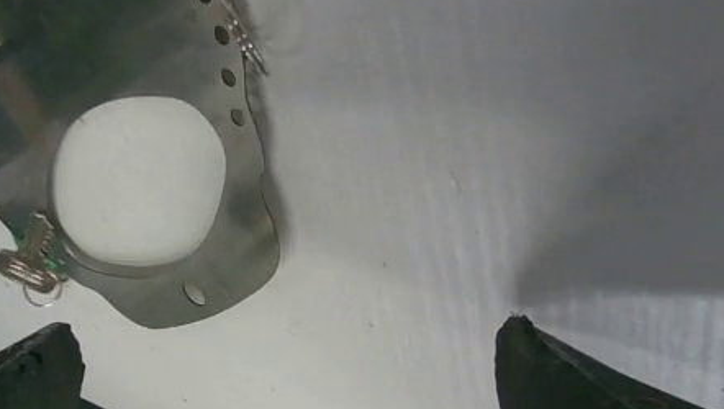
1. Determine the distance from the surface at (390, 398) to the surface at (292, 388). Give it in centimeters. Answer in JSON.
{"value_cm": 4.2}
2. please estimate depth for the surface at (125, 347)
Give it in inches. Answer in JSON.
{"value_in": 11.0}
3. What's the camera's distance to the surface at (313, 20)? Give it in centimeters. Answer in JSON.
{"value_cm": 13.7}
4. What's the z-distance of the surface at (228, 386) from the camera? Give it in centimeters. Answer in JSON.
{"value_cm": 25.0}
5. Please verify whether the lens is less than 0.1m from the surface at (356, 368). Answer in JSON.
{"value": false}
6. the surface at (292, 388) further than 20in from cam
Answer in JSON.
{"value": false}
